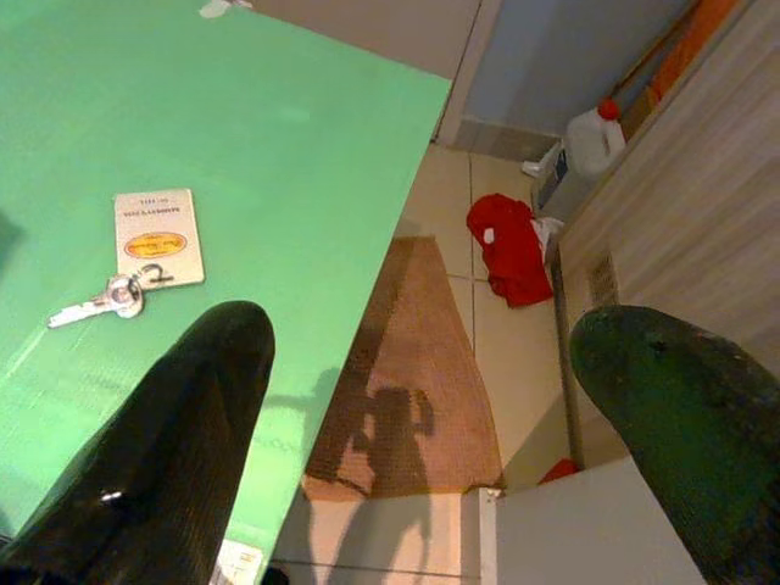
Q: If a gripper can open just wide enough to grasp the small tag at (x=155, y=222), can it open wide enough to grasp the red cloth at (x=513, y=256)?
A: no
Q: To slide the red cap at (x=607, y=109) to the nearest side edge of the photo, which way should it move, right or left?
A: right
Q: Measured horizontally, which side edge of the photo is a longer distance from the red cap at (x=607, y=109): right or left?
A: left
Q: If you swept your gaze across the photo from one side edge to the other, which edge, right or left, should you start from to reach the red cloth at (x=513, y=256) as late as possible?
A: left
Q: If the camera can't move and both are equally far away, which of the red cloth at (x=513, y=256) or the small tag at (x=155, y=222) would need a more telephoto setting to fill the picture?
A: the small tag
